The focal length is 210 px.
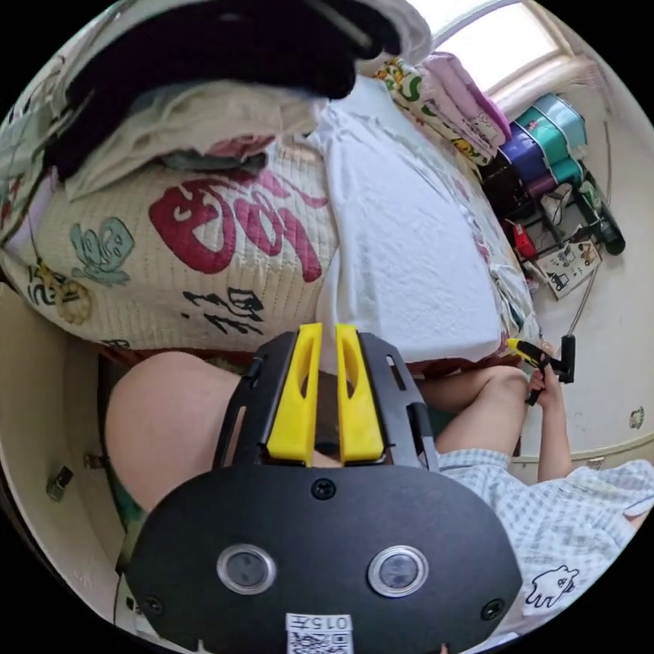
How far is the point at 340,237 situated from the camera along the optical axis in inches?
10.02

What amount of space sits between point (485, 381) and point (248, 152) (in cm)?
70.4

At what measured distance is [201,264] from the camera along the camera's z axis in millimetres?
177

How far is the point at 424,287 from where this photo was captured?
315mm

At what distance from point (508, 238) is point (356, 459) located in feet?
8.07

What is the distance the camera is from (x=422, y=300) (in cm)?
30.5

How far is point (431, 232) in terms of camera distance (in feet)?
1.24

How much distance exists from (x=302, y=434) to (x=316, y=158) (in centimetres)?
39.8

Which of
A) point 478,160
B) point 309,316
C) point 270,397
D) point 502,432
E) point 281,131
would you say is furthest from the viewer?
point 478,160

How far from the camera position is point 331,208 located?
0.27 m

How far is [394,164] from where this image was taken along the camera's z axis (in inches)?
15.57

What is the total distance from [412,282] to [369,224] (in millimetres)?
107

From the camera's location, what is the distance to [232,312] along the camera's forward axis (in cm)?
24.0

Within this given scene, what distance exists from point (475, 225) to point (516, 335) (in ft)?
1.49

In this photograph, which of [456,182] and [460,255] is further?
[456,182]

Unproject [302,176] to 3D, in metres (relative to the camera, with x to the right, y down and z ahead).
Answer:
(-0.038, -0.226, 0.274)

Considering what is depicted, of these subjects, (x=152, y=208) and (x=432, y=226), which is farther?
(x=432, y=226)

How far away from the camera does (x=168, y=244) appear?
0.16 meters

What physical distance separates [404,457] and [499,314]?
74.8 cm

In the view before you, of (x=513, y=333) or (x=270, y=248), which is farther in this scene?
(x=513, y=333)

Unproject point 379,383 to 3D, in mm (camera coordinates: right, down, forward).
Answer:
(21, 23, 84)

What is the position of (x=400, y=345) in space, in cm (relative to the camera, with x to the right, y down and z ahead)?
(9.3, 2.4, 26.3)

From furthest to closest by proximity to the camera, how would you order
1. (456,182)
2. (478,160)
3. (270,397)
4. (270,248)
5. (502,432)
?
(478,160), (456,182), (502,432), (270,248), (270,397)
